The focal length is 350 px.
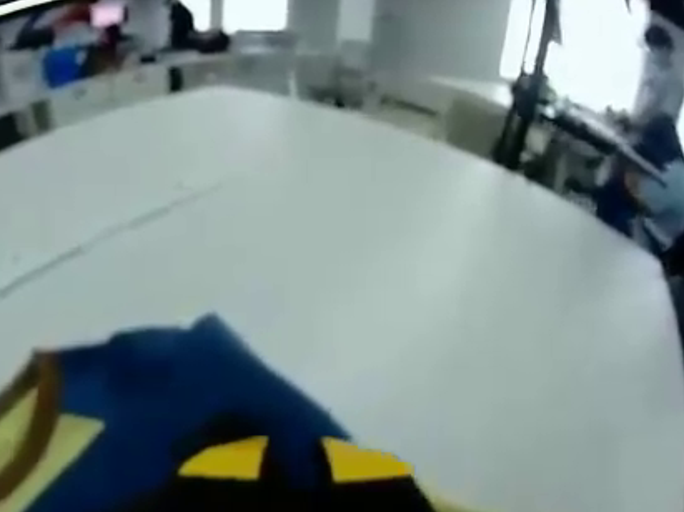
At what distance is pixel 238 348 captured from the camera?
0.194 meters

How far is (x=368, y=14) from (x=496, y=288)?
447.6 cm

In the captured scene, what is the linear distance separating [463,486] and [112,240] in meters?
0.338

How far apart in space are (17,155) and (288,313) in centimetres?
70.3

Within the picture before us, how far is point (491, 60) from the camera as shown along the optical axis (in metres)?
3.648

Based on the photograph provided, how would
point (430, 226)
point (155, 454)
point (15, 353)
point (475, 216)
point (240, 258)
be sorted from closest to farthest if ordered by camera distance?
1. point (155, 454)
2. point (15, 353)
3. point (240, 258)
4. point (430, 226)
5. point (475, 216)

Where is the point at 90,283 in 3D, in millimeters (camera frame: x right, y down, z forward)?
(-200, 18, 232)

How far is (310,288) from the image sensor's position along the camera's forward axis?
0.263 m

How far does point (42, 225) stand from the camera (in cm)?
28.8

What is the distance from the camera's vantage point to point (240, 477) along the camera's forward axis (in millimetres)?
79

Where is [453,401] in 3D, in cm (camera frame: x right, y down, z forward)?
(7.1, 8.7, 19.8)

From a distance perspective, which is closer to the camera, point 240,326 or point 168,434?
point 168,434

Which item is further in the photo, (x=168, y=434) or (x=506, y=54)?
(x=506, y=54)

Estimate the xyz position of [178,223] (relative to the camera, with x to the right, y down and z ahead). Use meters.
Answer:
(-0.154, -0.034, 0.313)

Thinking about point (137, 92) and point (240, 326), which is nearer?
point (240, 326)

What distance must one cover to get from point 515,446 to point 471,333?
93 millimetres

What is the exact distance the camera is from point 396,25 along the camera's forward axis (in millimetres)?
4032

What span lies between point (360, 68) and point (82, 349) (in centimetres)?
391.7

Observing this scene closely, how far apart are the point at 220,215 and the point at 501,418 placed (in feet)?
0.979

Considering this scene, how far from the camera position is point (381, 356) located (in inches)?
8.65

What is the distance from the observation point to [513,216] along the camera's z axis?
1.396 feet

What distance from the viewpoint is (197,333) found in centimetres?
19.4

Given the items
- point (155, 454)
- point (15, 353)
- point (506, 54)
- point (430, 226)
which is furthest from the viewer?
point (506, 54)
